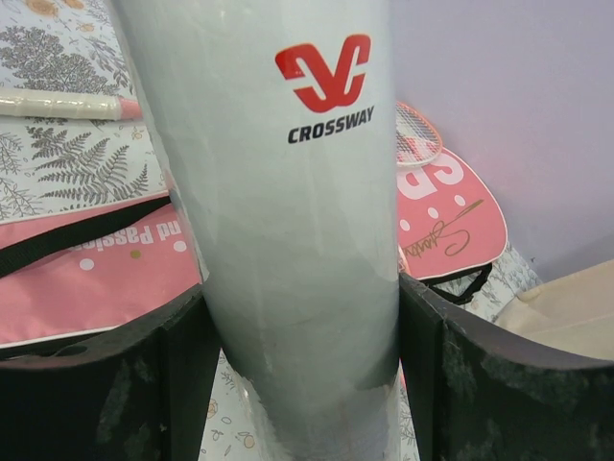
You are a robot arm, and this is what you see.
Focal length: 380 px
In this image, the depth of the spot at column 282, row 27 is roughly 0.063 meters.
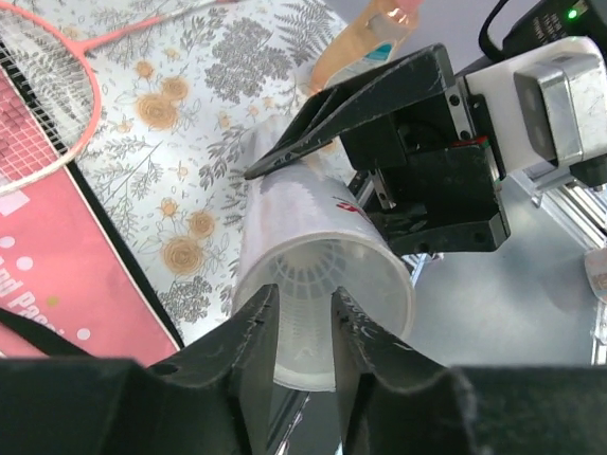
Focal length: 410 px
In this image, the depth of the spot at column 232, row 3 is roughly 0.584 meters.
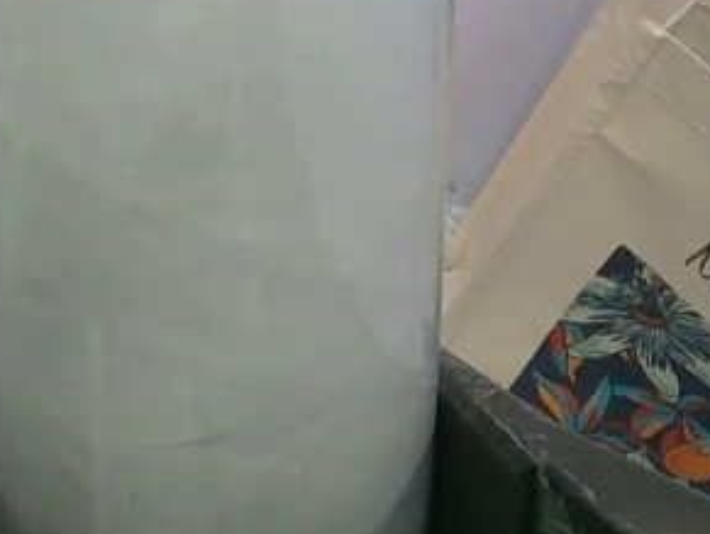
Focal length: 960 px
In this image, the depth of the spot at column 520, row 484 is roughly 0.099 meters.
